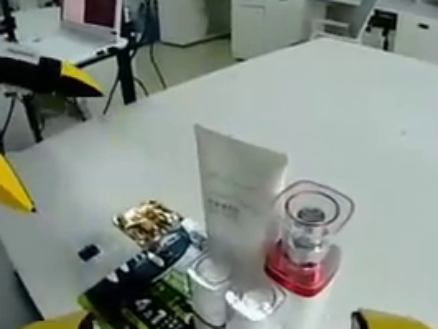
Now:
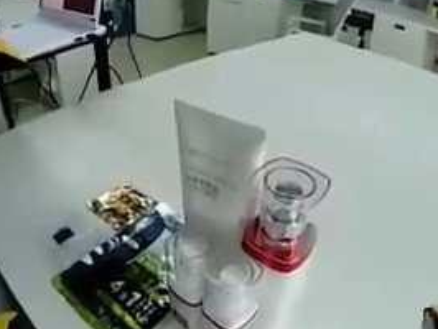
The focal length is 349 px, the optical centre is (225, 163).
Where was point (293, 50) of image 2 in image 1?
[317, 55]
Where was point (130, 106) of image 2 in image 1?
[156, 118]
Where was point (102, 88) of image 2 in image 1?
[127, 100]
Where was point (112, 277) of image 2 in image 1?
[138, 295]
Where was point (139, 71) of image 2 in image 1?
[163, 82]
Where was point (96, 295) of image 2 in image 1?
[121, 313]
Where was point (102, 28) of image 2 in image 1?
[124, 41]
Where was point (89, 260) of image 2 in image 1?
[115, 278]
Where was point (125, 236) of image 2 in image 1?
[151, 252]
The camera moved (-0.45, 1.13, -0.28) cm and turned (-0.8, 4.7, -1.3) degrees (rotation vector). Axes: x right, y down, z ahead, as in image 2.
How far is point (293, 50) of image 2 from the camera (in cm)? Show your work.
In image 1: (317, 55)
Lens distortion: too large to triangulate
Estimated depth ~ 97.7 cm
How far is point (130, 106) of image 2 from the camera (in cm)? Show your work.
In image 1: (156, 118)
Lens distortion: small
Without the rotation = (156, 118) rotated by (0.8, -4.7, 1.3) degrees = (127, 110)
Disparity in y = 110 - 106 = 4 px, too small to triangulate
Estimated depth ~ 61.6 cm
